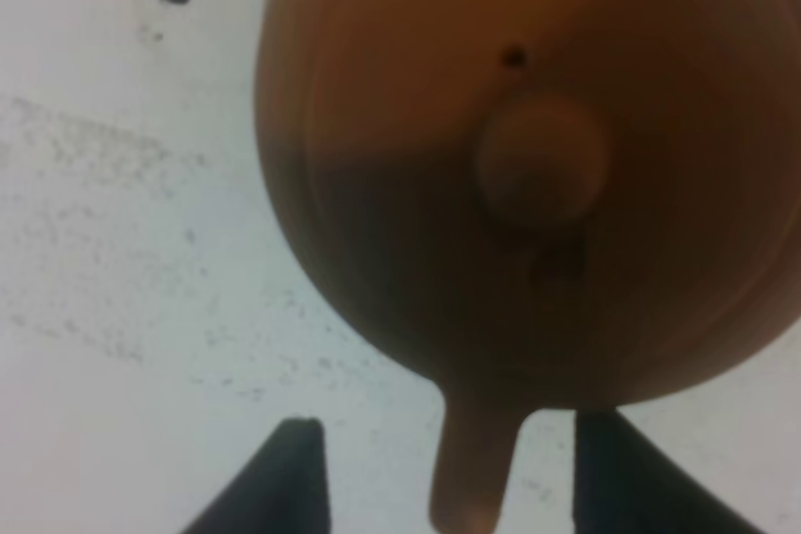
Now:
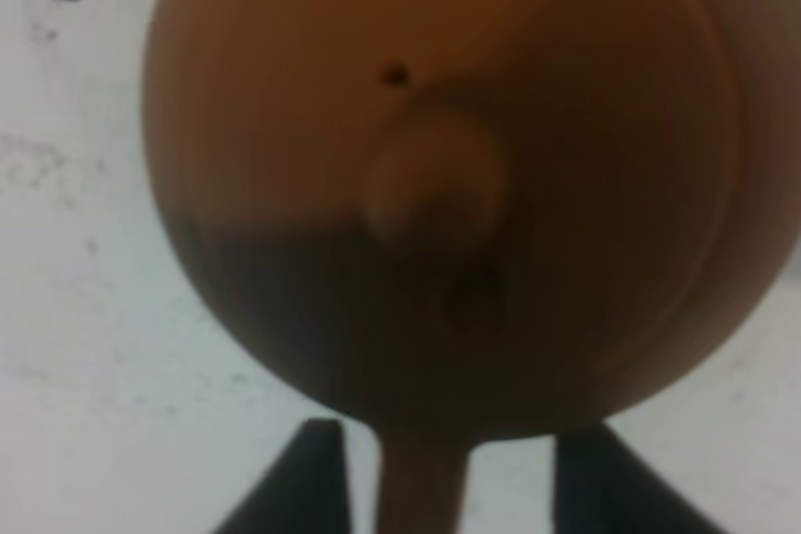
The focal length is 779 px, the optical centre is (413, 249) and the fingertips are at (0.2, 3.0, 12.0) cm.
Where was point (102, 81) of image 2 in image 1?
[206, 82]
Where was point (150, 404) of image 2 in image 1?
[238, 385]
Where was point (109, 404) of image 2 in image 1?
[199, 385]
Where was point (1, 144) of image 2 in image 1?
[108, 137]
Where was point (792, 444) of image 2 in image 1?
out of view
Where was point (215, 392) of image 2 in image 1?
[301, 375]
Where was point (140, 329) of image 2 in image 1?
[232, 314]
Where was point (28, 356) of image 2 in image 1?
[125, 336]
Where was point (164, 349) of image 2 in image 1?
[254, 334]
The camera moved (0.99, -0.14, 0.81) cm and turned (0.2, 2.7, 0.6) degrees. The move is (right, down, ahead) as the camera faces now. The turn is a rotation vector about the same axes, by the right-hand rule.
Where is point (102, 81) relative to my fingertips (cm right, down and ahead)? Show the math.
Same point in image 1: (206, 82)
Lens distortion: small
With the camera's turn undone = (206, 82) rotated by (-0.2, -2.7, -0.6) degrees = (165, 85)
Parallax in x = 165 - 102 = 63 px
Pixels from centre = 165 - 413 = -248 px
Depth = (focal length * move right - pixels from centre * move ahead) / parallax = (779 * 0.99 - (-248) * 0.81) / 63 = (771.21 - (-200.88)) / 63 = 972.09 / 63 = 15.4 cm
Right of the camera = (x - centre x) * depth / focal length = (102 - 413) * 15.4 / 779 = -6.1 cm
Down from the camera = (y - centre y) * depth / focal length = (81 - 249) * 15.4 / 779 = -3.3 cm
Offset = (right, down, depth) - fingertips = (-6.1, -3.3, 15.4) - (0.2, 3.0, 12.0) = (-6.3, -6.3, 3.4) cm
Is that point where the fingertips would close? no
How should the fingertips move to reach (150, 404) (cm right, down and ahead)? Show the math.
Same point in image 1: (238, 385)
Lens distortion: small
With the camera's turn undone = (238, 385) rotated by (-0.2, -2.7, -0.6) degrees = (200, 391)
Parallax in x = 200 - 150 = 50 px
Pixels from centre = 200 - 413 = -213 px
Depth = (focal length * move right - pixels from centre * move ahead) / parallax = (779 * 0.99 - (-213) * 0.81) / 50 = (771.21 - (-172.53)) / 50 = 943.74 / 50 = 18.9 cm
Right of the camera = (x - centre x) * depth / focal length = (150 - 413) * 18.9 / 779 = -6.4 cm
Down from the camera = (y - centre y) * depth / focal length = (404 - 249) * 18.9 / 779 = 3.8 cm
Offset = (right, down, depth) - fingertips = (-6.4, 3.8, 18.9) - (0.2, 3.0, 12.0) = (-6.6, 0.8, 6.9) cm
Is that point where the fingertips would close? no
